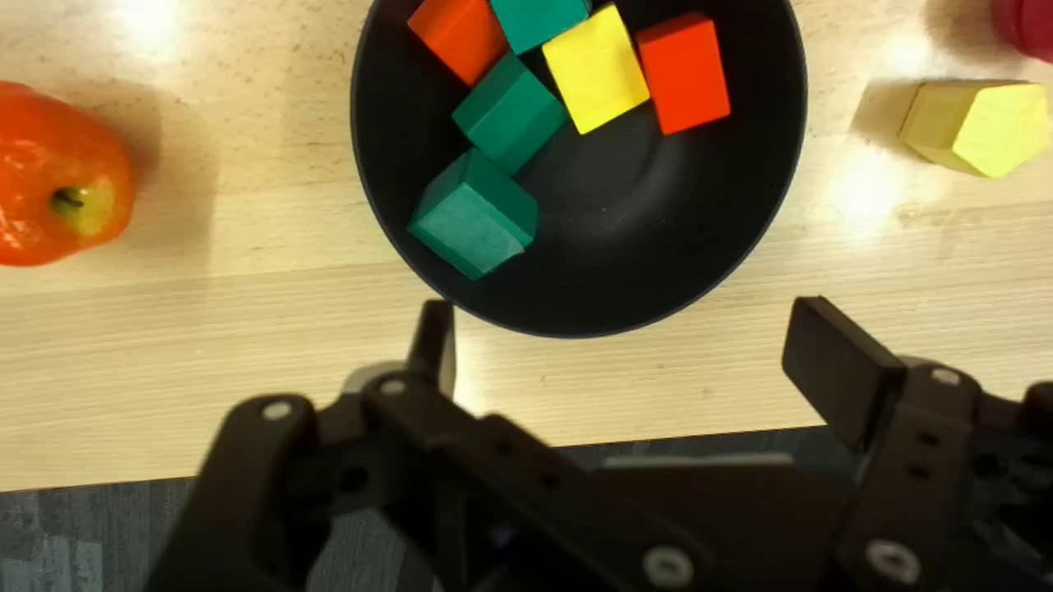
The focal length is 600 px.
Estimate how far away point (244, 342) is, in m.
0.34
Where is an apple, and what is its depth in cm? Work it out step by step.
Position in the image: (57, 169)
Edges: (68, 104), (68, 256)
Apparent size = 256 − 104 = 152 px
True size ≈ 6.4 cm
Depth = focal length × true size / apparent size = 600 × 6.4 / 152 = 25.3 cm
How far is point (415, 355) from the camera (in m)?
0.13
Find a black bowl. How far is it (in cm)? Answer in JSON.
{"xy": [625, 247], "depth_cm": 29.4}
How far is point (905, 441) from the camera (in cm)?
9.0
